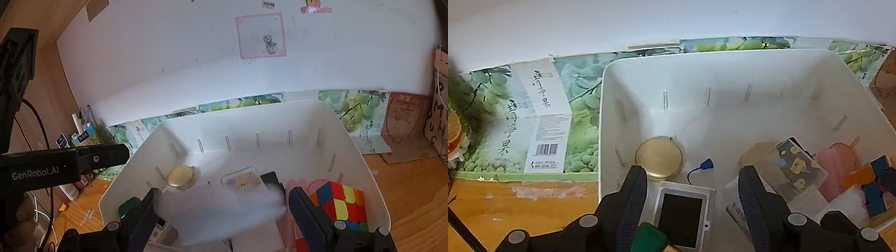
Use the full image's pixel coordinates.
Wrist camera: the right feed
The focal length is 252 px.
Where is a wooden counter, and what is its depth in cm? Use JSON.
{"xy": [527, 215], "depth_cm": 22.4}
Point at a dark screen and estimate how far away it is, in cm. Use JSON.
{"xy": [682, 215], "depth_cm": 21.8}
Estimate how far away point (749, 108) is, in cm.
34.6
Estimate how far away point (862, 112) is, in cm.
26.9
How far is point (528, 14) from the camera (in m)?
0.21
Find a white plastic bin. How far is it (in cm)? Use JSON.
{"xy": [871, 106], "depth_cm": 25.3}
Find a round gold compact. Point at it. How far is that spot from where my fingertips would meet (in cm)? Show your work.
Where the fingertips would meet: at (689, 173), depth ≈ 13.1 cm
Round gold compact: at (660, 158), depth ≈ 27.0 cm
Forward = object depth - fingertip depth = 27.0 - 13.1 = 13.9 cm
Right of the fingertips ≈ -3.3 cm
Down from the fingertips ≈ 2.0 cm
Total distance = √(forward² + right² + down²) = √(13.9² + (-3.3)² + 2.0²) = 14.4 cm
